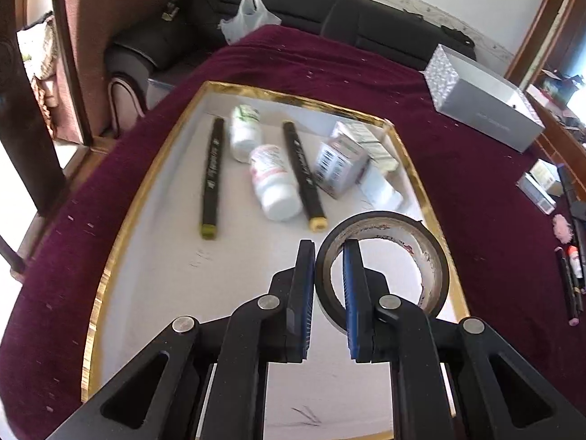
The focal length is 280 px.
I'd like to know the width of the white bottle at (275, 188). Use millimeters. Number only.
32
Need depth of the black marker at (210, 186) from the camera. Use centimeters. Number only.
20.6
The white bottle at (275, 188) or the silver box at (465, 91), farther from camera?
silver box
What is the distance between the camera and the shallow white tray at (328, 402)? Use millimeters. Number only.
129
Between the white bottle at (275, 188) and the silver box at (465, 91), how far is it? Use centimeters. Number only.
46.4
